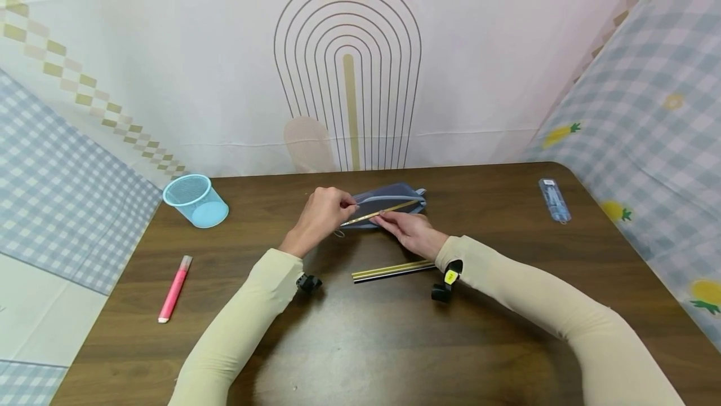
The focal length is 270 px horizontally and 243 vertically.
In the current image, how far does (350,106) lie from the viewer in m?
0.53

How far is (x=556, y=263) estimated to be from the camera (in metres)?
0.51

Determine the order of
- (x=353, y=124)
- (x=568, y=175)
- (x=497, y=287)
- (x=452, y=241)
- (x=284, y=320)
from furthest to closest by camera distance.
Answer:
(x=568, y=175) → (x=353, y=124) → (x=284, y=320) → (x=452, y=241) → (x=497, y=287)

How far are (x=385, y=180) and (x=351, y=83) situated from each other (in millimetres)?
267

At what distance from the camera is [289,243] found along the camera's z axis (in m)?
0.41

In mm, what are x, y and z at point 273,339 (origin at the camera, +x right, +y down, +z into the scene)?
(-139, 247, 442)

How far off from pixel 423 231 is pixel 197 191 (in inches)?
18.07

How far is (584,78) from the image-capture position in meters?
0.49

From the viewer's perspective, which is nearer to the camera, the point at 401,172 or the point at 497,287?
the point at 497,287

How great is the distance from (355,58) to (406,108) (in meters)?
0.14

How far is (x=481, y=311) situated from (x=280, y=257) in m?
0.34

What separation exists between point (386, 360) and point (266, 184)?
48.7 cm

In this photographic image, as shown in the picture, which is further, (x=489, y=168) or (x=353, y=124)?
(x=489, y=168)

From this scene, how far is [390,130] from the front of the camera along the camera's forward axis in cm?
58.2

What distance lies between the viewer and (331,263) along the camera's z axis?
20.68 inches

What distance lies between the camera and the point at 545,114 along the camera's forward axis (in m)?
0.56

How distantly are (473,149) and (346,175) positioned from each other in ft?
1.03

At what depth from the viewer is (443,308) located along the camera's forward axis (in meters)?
0.46

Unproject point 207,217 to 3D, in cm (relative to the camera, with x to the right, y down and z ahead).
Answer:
(-33.4, 3.5, 59.4)

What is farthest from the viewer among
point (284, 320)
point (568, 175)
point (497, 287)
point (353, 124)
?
point (568, 175)

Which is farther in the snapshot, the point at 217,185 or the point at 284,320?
the point at 217,185

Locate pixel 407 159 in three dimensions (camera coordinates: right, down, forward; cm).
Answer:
(12.2, -11.9, 66.6)

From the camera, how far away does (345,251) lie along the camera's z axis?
0.54 m
